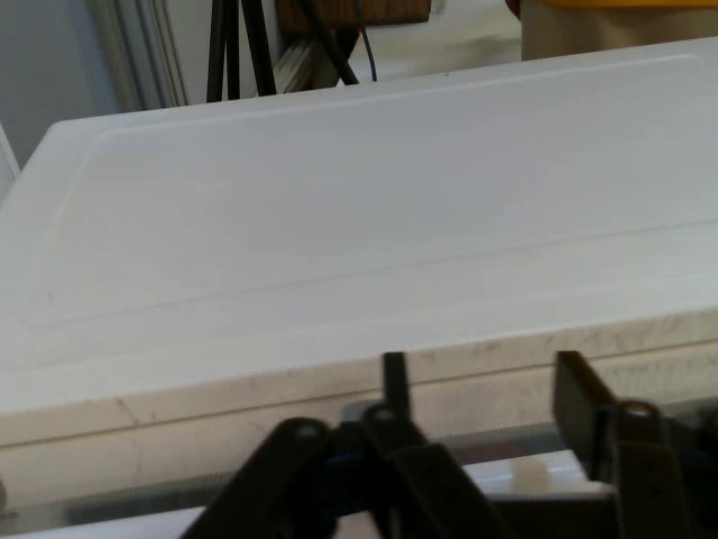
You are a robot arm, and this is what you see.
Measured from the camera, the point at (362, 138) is 0.418 m away.
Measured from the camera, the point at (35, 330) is 0.280 m away.
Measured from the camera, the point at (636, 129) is 0.386 m away.
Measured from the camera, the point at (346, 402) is 0.255 m away.
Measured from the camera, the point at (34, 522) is 0.264 m away.
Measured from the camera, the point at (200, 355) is 0.256 m away.
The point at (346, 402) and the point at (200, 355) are 0.058 m apart.
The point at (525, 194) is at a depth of 0.336 m.
